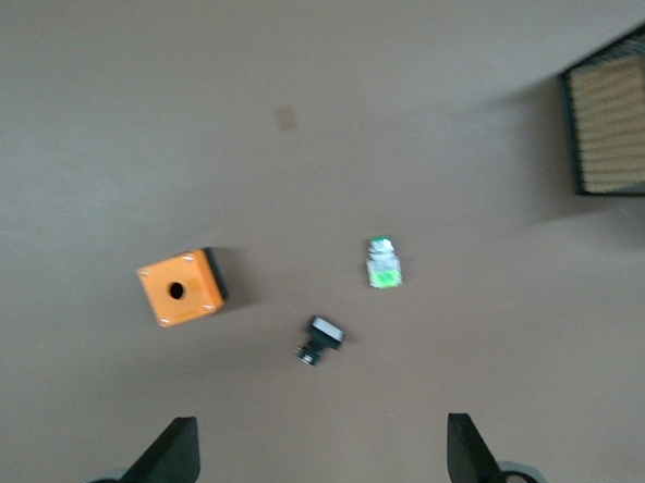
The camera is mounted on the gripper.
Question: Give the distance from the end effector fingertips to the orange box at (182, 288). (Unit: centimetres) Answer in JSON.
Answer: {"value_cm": 39.9}

